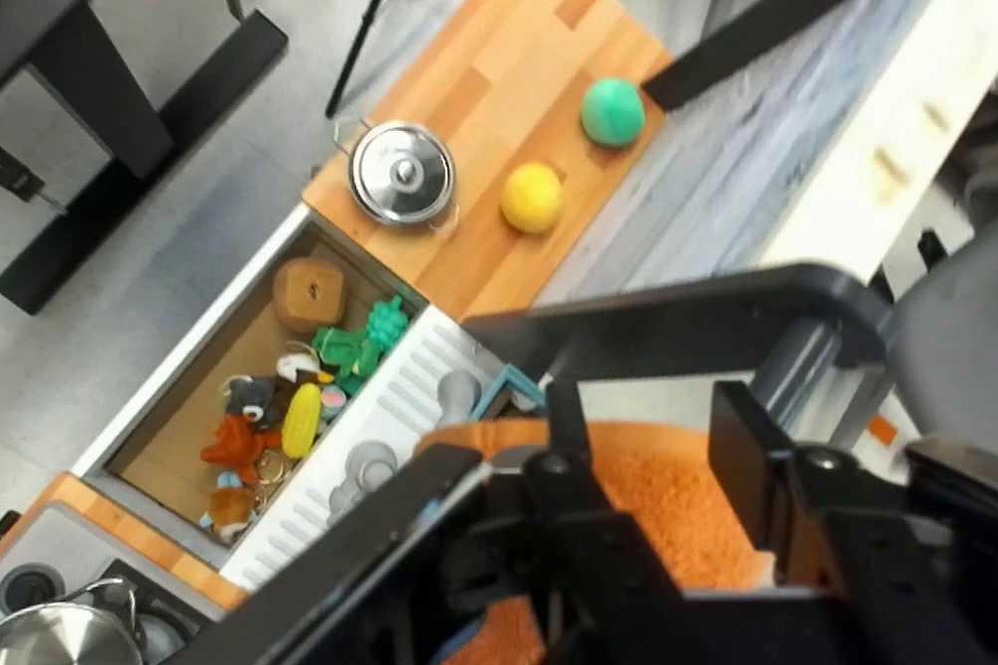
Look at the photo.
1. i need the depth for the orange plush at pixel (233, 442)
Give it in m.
0.713 m
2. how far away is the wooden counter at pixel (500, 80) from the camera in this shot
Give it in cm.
74.7 cm
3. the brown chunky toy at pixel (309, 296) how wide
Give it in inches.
2.9 in
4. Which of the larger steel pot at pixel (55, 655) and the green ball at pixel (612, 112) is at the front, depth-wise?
the larger steel pot
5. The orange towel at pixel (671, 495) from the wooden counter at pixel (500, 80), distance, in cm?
60.2 cm
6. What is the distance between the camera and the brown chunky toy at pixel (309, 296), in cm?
72.2 cm
